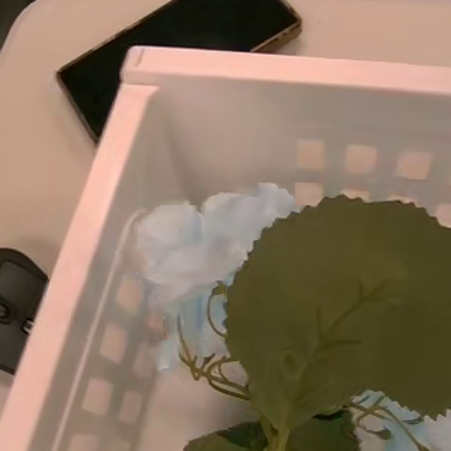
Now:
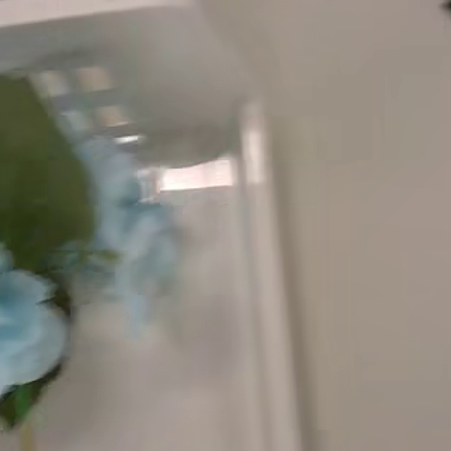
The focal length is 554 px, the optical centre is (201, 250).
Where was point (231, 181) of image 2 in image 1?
out of view
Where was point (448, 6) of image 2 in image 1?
out of view
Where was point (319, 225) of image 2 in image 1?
out of view
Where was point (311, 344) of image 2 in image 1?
out of view
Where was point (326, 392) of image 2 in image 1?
out of view
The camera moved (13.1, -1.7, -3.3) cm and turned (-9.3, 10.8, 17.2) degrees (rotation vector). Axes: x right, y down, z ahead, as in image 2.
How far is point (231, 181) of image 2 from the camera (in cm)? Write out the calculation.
Same point in image 1: out of view, so can't triangulate
Estimated depth ≈ 34.4 cm
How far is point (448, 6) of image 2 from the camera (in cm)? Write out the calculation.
Same point in image 1: out of view, so can't triangulate
Estimated depth ≈ 35.6 cm
